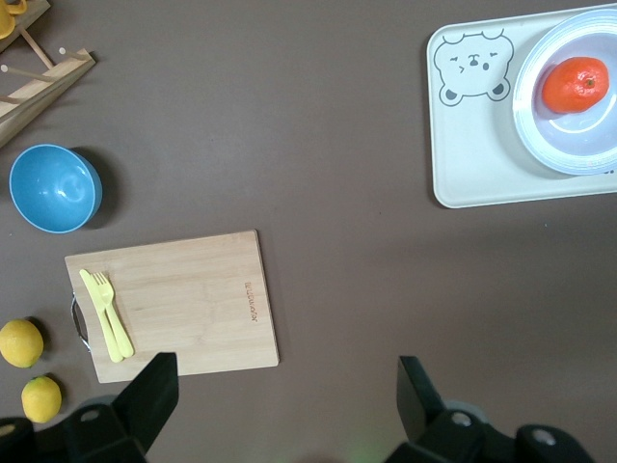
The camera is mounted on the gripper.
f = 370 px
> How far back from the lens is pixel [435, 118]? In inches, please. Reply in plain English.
Looking through the camera, pixel [435, 118] is about 22.3 inches away.
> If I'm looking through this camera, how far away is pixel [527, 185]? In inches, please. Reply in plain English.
The distance between the camera and pixel [527, 185] comes out to 22.7 inches.
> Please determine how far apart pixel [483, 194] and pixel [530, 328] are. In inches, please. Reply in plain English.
The real-world distance between pixel [483, 194] and pixel [530, 328] is approximately 9.6 inches.
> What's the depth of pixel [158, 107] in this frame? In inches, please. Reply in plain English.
The z-distance from the camera to pixel [158, 107] is 22.9 inches.
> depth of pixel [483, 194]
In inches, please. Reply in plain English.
The scene depth at pixel [483, 194] is 22.9 inches.
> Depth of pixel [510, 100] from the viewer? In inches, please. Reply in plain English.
The depth of pixel [510, 100] is 22.0 inches.
